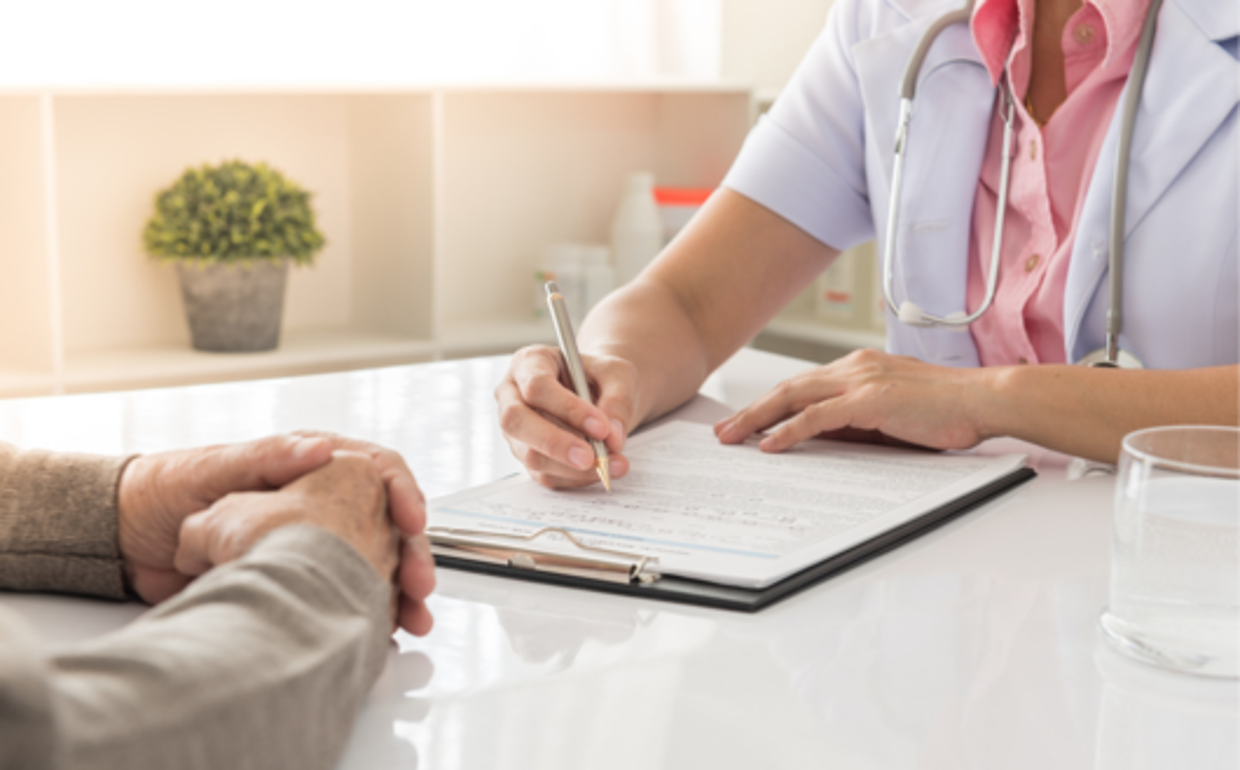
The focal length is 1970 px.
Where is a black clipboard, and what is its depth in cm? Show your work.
Position in the image: (773, 590)
Edge pixels: (436, 562), (1035, 473)
Size in pixels = sqrt((1035 - 436)^2 + (562 - 473)^2) = 606 px
Actual size: about 29.7 cm
Distance from the camera = focal length * actual size / size in pixels = 1970 * 29.7 / 606 = 96.5 cm
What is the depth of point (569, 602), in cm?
97.0
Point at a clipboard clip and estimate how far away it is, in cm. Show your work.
Position in the image: (543, 555)
Edge pixels: (426, 534), (658, 572)
Size in pixels = sqrt((658 - 426)^2 + (572 - 534)^2) = 235 px
Actual size: about 12.0 cm
Distance from the camera = focal length * actual size / size in pixels = 1970 * 12.0 / 235 = 100.6 cm
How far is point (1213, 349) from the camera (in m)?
1.338
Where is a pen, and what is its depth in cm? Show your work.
Position in the image: (576, 370)
Edge pixels: (550, 282), (609, 490)
Size in pixels = sqrt((609 - 550)^2 + (490 - 282)^2) = 216 px
Actual size: about 13.2 cm
Distance from the camera = focal length * actual size / size in pixels = 1970 * 13.2 / 216 = 120.4 cm
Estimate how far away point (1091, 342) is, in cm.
138.2
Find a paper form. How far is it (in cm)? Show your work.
Position in the image: (731, 502)
Edge pixels: (431, 520), (1021, 464)
Size in pixels = sqrt((1021 - 431)^2 + (520 - 464)^2) = 593 px
Actual size: about 32.7 cm
Distance from the camera = focal length * actual size / size in pixels = 1970 * 32.7 / 593 = 108.6 cm
